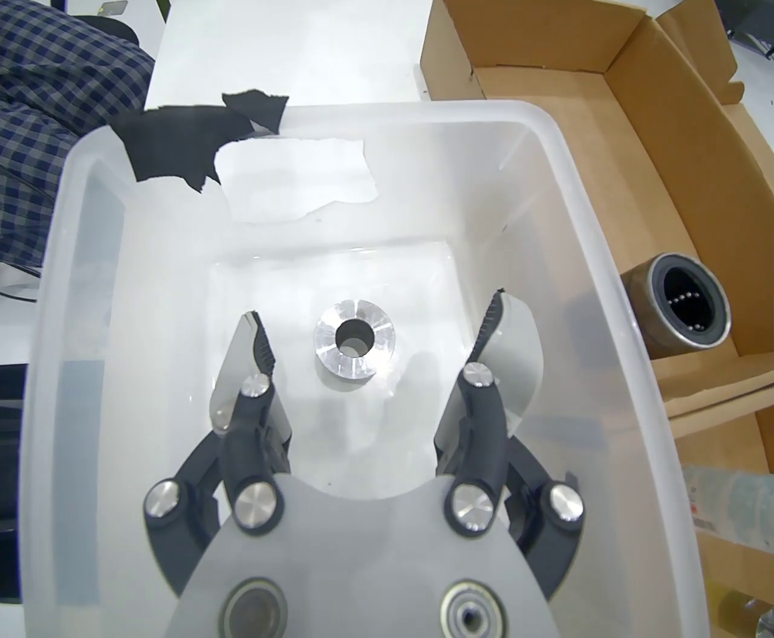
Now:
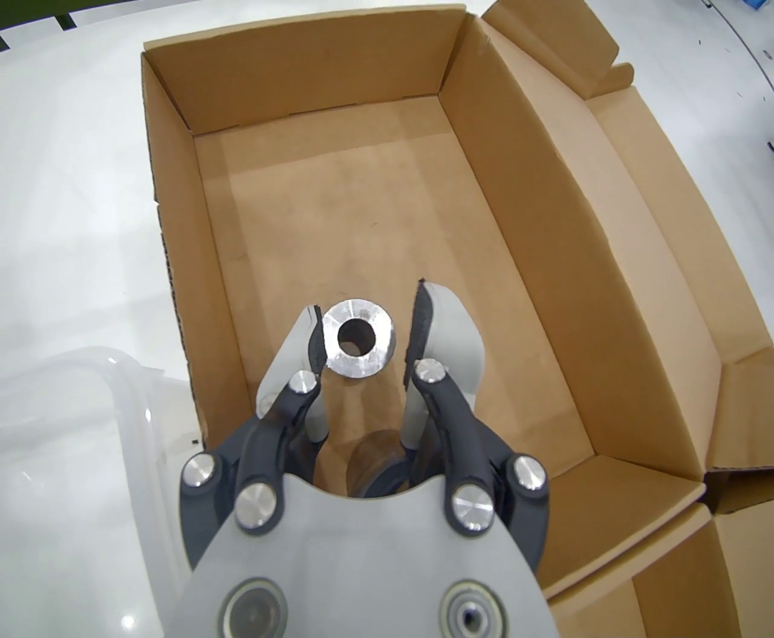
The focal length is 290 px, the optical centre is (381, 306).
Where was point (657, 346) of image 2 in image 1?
out of view
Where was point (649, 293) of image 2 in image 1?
out of view
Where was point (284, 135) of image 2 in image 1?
[493, 78]
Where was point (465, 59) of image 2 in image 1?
[638, 47]
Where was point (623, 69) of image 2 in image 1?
[737, 86]
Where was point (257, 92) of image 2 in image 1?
[488, 40]
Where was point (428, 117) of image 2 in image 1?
[598, 89]
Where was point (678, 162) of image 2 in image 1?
out of view
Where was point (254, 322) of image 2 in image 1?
hidden
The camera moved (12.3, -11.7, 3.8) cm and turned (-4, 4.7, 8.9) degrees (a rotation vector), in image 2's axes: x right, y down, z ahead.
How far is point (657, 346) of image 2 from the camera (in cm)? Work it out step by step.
Match in image 1: out of view, so can't triangulate
Estimated depth ~ 13.8 cm
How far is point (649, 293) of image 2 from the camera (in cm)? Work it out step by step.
Match in image 1: out of view, so can't triangulate
Estimated depth ~ 15.2 cm
